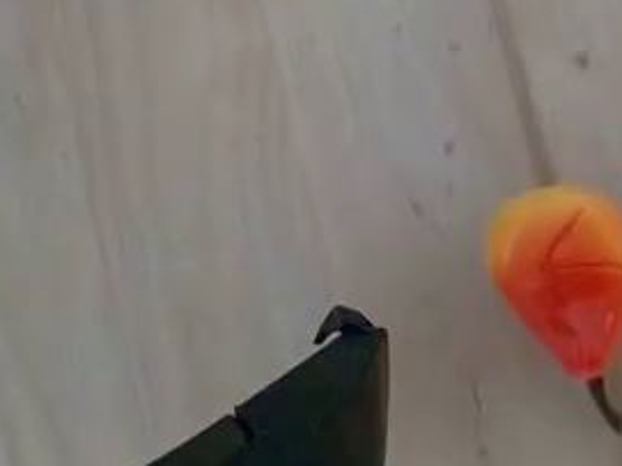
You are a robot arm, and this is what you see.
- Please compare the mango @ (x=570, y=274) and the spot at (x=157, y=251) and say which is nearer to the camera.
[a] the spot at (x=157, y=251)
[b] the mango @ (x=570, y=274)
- [b]
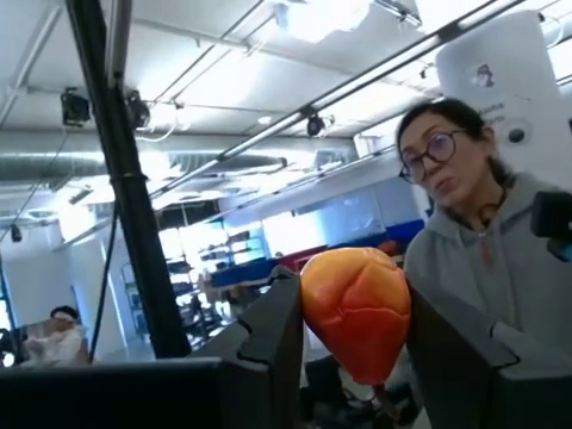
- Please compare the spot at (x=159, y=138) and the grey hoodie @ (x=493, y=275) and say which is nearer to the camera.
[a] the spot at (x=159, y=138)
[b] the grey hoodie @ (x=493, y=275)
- [b]
